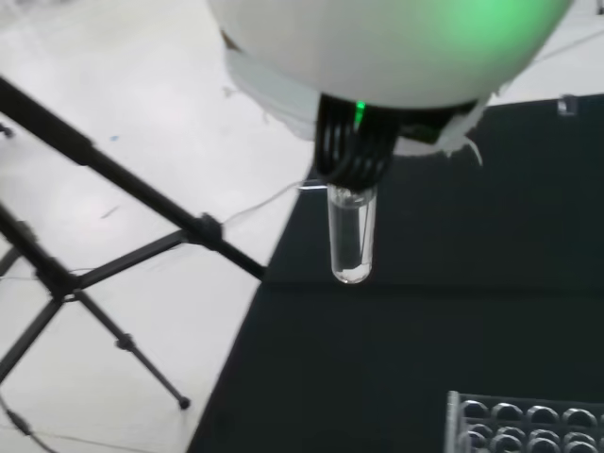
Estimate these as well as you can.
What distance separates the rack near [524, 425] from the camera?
Approx. 17.9 inches
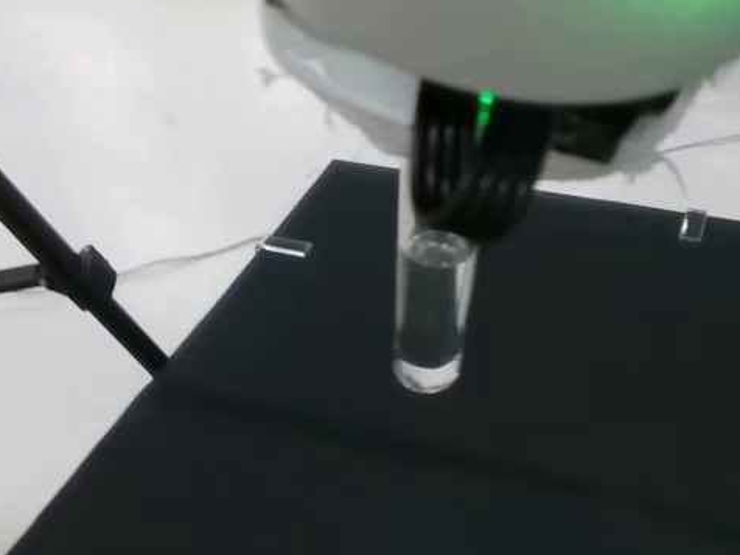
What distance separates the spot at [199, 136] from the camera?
Approx. 98.5 inches
